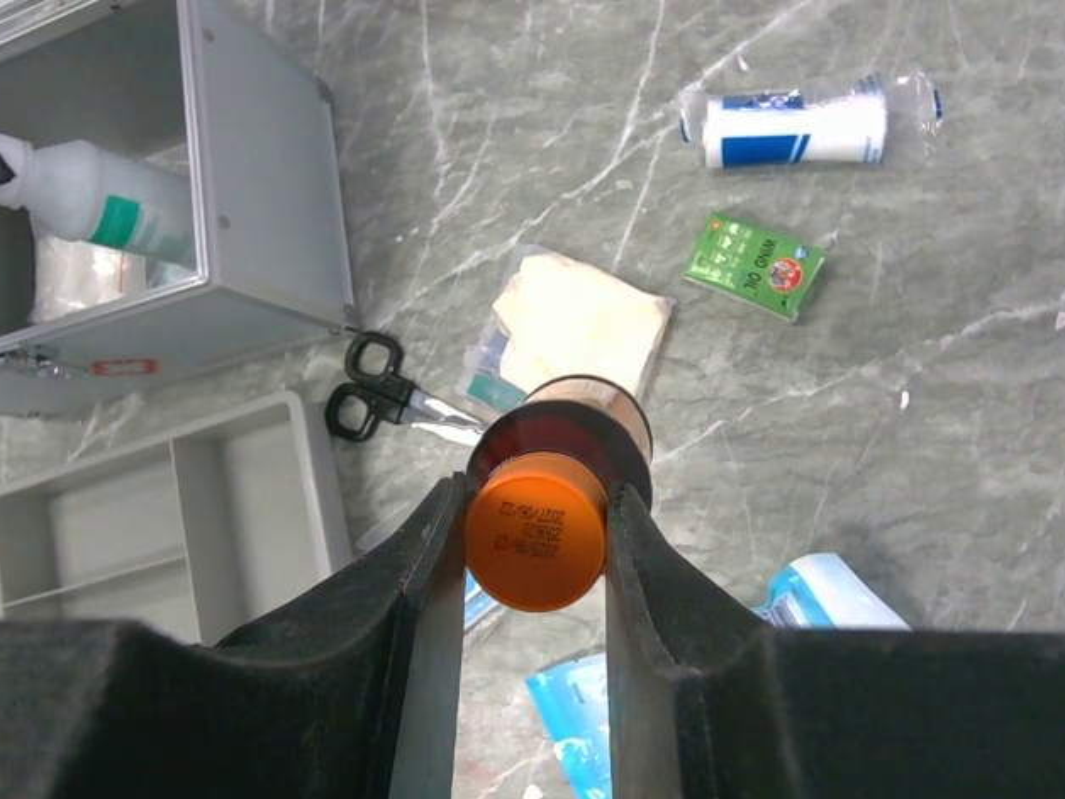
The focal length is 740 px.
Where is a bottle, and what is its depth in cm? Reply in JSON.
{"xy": [109, 202], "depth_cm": 32.7}
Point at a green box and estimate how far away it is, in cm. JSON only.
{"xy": [753, 262], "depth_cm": 34.3}
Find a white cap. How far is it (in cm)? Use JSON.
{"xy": [14, 151], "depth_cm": 30.1}
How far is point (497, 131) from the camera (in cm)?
41.0
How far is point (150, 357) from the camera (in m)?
0.400
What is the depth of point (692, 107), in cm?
37.2
